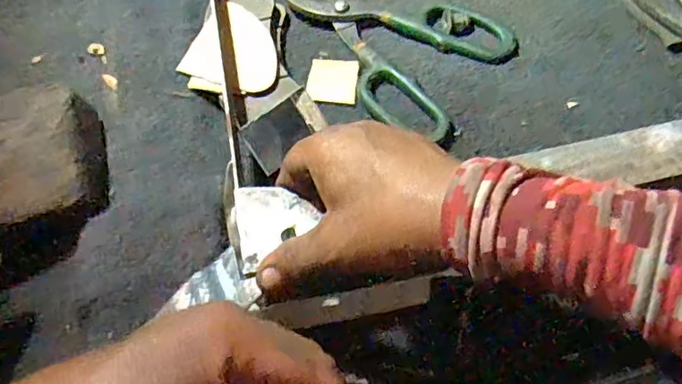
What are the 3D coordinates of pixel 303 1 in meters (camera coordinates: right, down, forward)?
(-0.032, -0.163, 0.477)

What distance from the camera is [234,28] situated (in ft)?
1.478

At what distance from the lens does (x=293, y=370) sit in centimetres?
21.2

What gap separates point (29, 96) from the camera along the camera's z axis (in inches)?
16.19

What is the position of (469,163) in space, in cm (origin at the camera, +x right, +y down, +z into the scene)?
(5.7, -1.3, 24.6)

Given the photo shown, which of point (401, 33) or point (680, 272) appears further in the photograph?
point (401, 33)

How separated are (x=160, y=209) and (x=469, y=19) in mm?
283

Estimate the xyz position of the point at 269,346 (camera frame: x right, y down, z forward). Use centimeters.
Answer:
(-2.6, 5.8, 21.2)

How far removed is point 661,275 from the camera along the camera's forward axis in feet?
0.662

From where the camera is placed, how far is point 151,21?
46.8cm

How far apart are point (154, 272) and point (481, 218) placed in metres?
0.193

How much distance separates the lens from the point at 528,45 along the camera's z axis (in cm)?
45.1

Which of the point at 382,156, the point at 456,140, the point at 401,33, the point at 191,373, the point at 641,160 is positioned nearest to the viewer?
the point at 191,373

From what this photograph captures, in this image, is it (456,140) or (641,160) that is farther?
(456,140)

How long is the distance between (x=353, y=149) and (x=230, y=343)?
113 millimetres

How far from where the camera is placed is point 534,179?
0.233 metres

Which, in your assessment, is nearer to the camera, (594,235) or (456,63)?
(594,235)

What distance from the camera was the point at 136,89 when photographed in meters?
0.438

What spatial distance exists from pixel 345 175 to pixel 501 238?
0.081 meters

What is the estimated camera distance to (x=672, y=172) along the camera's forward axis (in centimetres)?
32.3

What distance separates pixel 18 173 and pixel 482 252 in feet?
1.099

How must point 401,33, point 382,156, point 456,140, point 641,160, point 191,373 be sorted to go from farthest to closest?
point 401,33 → point 456,140 → point 641,160 → point 382,156 → point 191,373

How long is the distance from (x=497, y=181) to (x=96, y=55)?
0.406m
